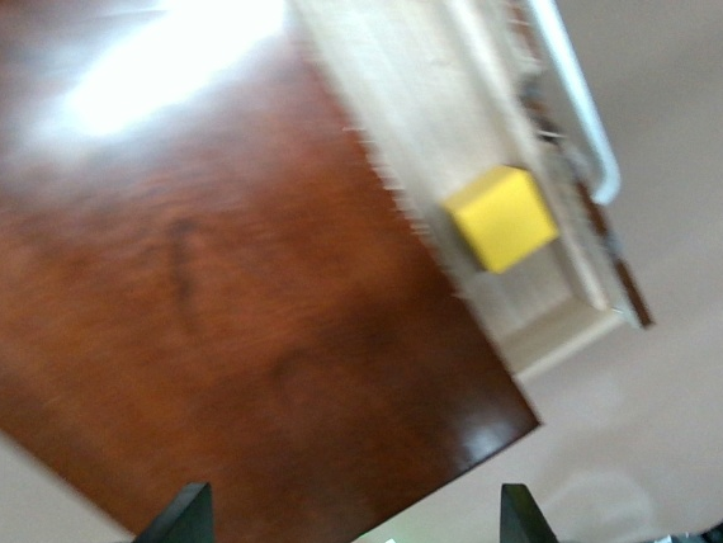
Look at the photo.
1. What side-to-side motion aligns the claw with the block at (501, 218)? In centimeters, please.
right 8.1 cm
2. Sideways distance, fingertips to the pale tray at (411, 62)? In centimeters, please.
right 2.5 cm
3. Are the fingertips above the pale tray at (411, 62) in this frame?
no
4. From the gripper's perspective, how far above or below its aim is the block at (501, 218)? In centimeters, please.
up 10.6 cm
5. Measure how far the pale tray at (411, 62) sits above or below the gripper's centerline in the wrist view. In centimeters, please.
up 20.5 cm
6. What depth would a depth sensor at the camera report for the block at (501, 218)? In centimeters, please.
30.9 cm
